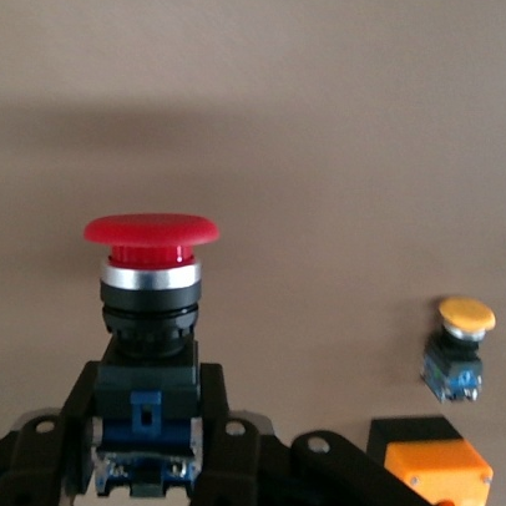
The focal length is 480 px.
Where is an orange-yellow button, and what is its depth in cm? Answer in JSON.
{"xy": [459, 347], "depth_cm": 37.8}
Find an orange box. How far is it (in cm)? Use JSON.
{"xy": [434, 465], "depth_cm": 37.8}
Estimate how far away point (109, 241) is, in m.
0.135
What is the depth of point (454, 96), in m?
0.345
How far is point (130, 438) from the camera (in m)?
0.128
